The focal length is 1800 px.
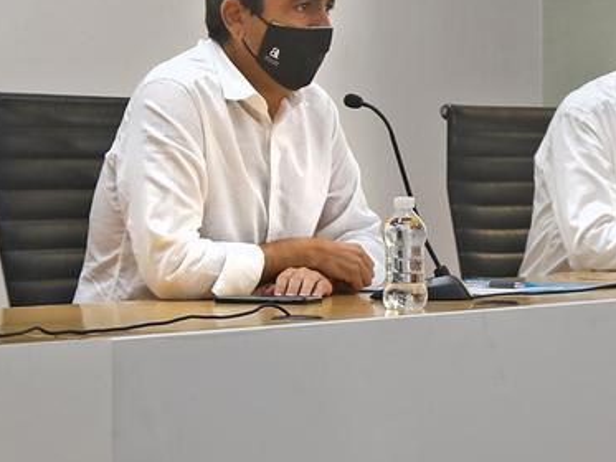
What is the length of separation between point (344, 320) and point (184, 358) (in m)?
0.22

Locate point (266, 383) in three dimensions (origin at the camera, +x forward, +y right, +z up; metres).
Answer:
(1.69, -0.04, -0.14)

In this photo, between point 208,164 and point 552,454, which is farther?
point 208,164

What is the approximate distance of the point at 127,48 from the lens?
4020 mm

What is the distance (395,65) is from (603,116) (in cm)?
105

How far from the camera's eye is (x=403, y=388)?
5.93ft

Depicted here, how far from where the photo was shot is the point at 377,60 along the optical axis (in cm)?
459

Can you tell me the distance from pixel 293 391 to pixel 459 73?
3200mm

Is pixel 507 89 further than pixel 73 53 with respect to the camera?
Yes

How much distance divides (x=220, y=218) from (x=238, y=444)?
1.22 meters

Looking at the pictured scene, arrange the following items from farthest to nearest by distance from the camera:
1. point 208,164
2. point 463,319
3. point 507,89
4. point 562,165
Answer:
point 507,89, point 562,165, point 208,164, point 463,319

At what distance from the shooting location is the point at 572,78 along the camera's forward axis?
495 centimetres

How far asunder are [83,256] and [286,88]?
0.47 m

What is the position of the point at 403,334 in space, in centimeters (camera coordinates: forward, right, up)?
(182, 10, -10)

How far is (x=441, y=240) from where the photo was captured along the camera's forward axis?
475 cm

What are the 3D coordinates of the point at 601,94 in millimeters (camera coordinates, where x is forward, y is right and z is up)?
(3720, 611, 283)

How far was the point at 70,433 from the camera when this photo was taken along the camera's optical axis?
1.53 metres

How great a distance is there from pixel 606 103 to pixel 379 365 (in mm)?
2035

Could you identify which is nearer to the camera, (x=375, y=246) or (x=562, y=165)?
(x=375, y=246)

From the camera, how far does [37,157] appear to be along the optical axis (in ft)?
9.95

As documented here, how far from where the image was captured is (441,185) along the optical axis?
4.76 meters

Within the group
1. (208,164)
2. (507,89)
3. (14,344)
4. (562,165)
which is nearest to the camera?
(14,344)

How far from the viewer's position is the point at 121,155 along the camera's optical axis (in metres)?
2.81
